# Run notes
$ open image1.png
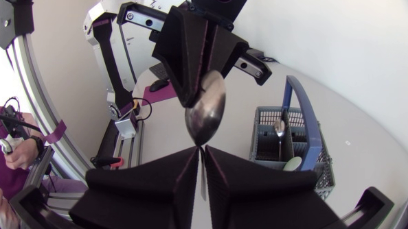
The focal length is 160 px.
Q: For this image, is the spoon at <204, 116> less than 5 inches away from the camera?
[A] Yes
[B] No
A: A
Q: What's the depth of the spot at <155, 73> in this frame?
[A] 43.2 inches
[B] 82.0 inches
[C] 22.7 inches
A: A
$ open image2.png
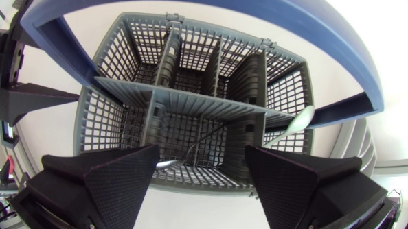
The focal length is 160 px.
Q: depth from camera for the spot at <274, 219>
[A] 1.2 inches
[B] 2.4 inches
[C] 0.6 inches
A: B
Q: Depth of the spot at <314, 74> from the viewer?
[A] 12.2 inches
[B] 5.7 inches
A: A
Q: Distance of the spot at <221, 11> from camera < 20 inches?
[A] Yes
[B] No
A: A
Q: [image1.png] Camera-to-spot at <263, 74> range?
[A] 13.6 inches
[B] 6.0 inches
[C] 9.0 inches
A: B
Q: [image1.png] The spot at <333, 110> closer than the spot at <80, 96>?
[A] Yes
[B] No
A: A
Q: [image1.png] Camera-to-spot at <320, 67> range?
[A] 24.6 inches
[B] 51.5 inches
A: A
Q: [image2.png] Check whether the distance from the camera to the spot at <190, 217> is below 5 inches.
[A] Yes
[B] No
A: B
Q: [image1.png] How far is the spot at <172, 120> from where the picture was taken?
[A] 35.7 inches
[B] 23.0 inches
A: B
